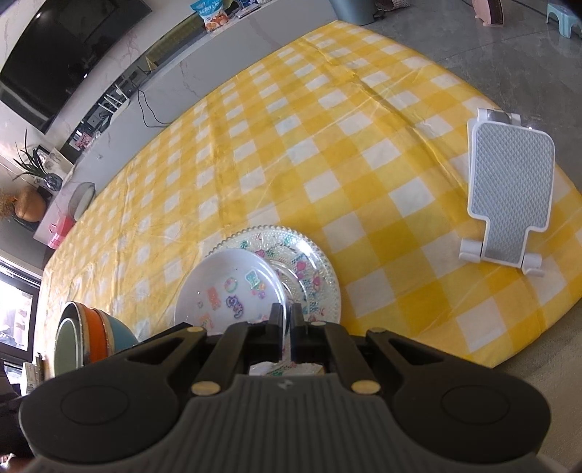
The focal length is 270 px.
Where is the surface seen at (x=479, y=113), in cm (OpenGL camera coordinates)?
(16.7, 11.4, -17.2)

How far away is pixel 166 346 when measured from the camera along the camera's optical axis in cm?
7.7

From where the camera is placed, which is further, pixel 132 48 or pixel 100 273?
pixel 132 48

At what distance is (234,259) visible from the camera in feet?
0.588

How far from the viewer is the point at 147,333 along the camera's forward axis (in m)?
0.276

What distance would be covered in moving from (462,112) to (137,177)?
530 mm

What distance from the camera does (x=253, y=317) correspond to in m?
0.165

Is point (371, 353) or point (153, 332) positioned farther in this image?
point (153, 332)

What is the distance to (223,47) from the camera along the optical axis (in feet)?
4.004

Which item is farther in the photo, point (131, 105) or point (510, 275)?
point (131, 105)

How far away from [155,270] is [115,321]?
94 mm

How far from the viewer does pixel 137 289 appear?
31.8cm

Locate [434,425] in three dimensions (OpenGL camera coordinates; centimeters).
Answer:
(3.0, -3.7, -4.0)

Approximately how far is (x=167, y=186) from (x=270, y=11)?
1.405m

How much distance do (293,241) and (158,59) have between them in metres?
1.852

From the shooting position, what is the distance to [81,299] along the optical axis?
406 mm

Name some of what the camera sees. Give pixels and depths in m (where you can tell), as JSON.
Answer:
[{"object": "glass plate", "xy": [309, 269]}, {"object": "white bowl", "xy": [229, 291], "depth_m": 0.177}]

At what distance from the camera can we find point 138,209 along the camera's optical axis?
0.401 m
